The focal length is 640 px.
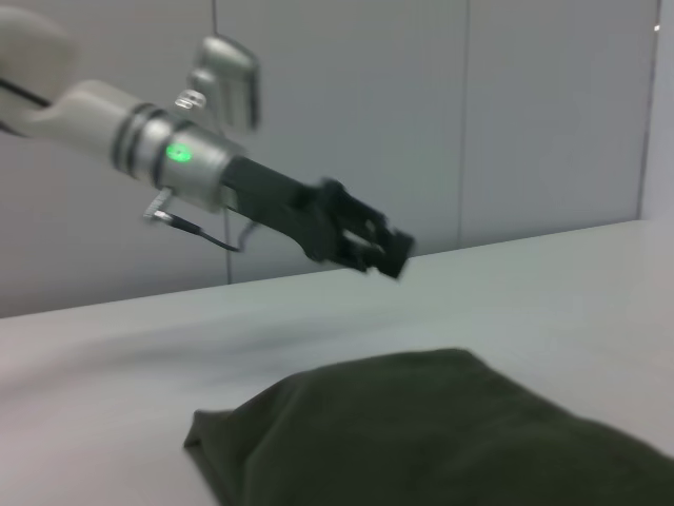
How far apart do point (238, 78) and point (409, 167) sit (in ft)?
1.518

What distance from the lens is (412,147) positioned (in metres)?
0.986

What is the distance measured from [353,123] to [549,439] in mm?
617

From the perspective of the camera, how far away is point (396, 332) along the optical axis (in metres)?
0.653

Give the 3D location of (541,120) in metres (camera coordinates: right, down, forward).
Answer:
(0.332, -0.224, 1.073)

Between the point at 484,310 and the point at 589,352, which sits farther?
the point at 484,310

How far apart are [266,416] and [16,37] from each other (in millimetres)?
350

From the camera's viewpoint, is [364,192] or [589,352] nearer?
[589,352]

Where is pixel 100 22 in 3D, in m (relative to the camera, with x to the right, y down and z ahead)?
(-0.294, -0.282, 0.782)

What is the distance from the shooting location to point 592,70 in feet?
3.574

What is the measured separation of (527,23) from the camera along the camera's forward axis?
1.018 m

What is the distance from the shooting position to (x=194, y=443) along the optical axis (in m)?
0.436

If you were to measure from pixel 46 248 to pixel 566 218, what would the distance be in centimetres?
84.0

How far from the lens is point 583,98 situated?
109.6 centimetres

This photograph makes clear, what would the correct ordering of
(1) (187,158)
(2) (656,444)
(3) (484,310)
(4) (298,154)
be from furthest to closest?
(4) (298,154) → (3) (484,310) → (1) (187,158) → (2) (656,444)

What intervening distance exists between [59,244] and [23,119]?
320 mm

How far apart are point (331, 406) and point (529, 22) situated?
2.583 feet

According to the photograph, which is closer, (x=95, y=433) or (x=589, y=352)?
(x=95, y=433)

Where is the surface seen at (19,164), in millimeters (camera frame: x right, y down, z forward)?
(-387, -108, 772)

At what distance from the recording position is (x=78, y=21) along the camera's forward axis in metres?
0.772

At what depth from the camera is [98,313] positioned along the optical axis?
754mm

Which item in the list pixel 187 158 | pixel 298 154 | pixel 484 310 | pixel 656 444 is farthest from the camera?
pixel 298 154

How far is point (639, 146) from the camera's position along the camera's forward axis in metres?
1.171
